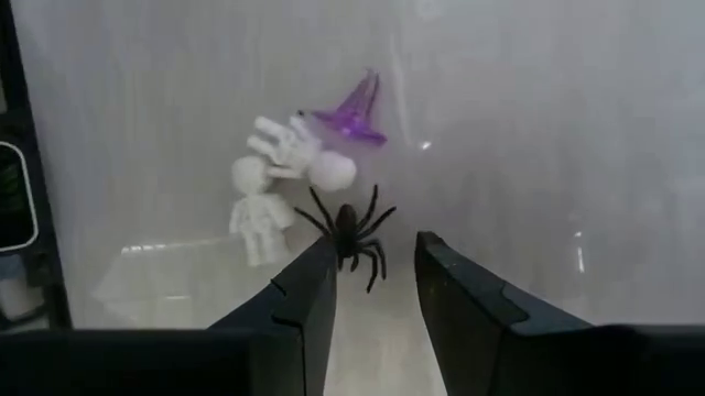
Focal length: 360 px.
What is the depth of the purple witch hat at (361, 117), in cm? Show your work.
Actual size: about 1.8 cm
Edges: (347, 97), (381, 144)
Apparent size = sqrt((381 - 347)^2 + (144 - 97)^2) = 58 px
Distance from the camera = focal length * actual size / apparent size = 360 * 1.8 / 58 = 11.2 cm
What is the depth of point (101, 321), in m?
0.147
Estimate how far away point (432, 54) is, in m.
0.102
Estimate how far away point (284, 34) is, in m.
0.114
